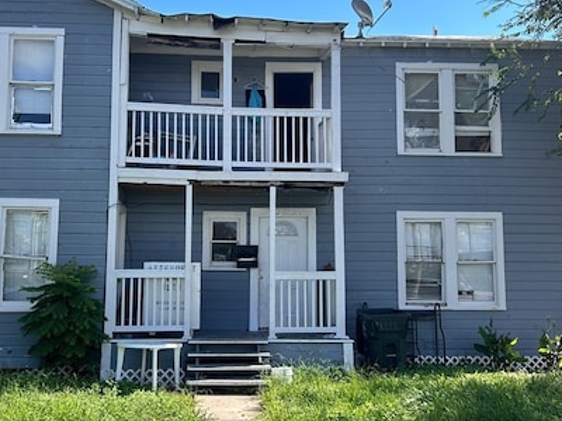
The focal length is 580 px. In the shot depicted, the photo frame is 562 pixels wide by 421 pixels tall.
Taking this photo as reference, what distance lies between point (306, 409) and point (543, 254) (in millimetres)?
6339

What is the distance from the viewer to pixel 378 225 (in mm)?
10514

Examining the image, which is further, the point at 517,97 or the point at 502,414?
the point at 517,97

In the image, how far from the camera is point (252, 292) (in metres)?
10.3

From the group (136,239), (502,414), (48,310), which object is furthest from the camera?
(136,239)

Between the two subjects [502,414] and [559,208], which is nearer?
[502,414]

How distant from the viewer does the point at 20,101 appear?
9.05 m

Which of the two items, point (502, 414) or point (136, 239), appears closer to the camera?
point (502, 414)

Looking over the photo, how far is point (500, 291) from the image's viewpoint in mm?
10603

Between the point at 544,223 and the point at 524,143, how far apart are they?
1.48 meters

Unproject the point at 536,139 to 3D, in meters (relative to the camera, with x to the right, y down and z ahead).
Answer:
(4.60, -1.29, 10.96)

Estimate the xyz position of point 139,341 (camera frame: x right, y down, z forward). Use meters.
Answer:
(-2.02, 1.87, 8.20)

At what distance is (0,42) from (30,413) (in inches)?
238

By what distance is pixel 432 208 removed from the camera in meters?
10.6

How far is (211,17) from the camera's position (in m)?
9.29

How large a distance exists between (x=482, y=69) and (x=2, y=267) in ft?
29.6

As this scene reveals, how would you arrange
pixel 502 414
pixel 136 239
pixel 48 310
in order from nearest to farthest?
pixel 502 414 < pixel 48 310 < pixel 136 239

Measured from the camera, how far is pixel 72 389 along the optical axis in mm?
7245

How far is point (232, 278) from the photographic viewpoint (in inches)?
408

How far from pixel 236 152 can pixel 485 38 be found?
511 centimetres

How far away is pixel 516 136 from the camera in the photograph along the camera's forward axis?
430 inches

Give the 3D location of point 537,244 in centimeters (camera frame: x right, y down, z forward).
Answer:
(455, 61, 1080)

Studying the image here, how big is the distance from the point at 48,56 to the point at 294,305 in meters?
5.75
